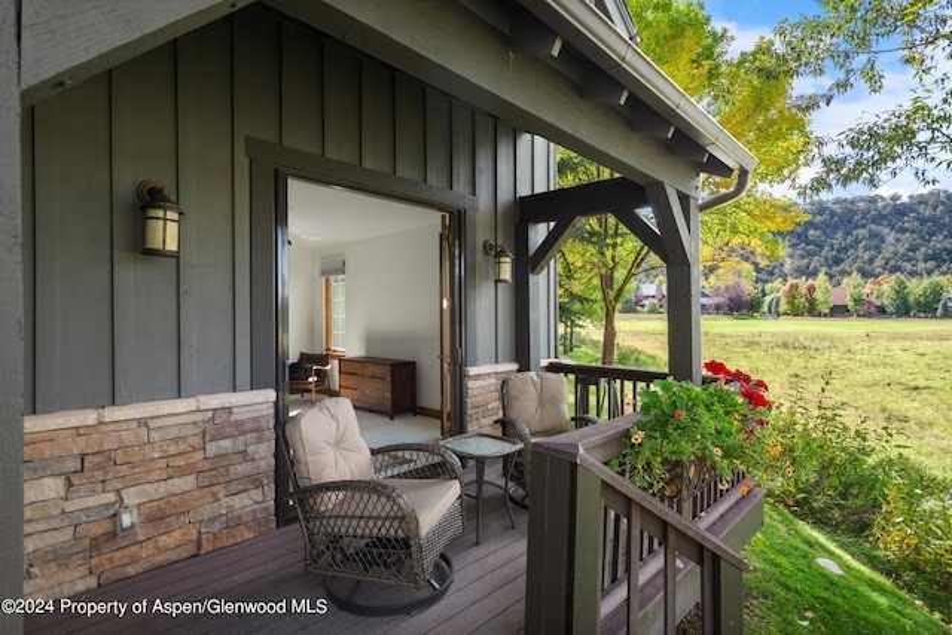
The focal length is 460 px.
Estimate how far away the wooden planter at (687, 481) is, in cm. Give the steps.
Edge pixels: (661, 477), (709, 477)
True span ≈ 22.6 cm
Apparent span = 709 − 661 = 48 px
Distance = focal length × true span / apparent span = 460 × 22.6 / 48 = 216.6 cm
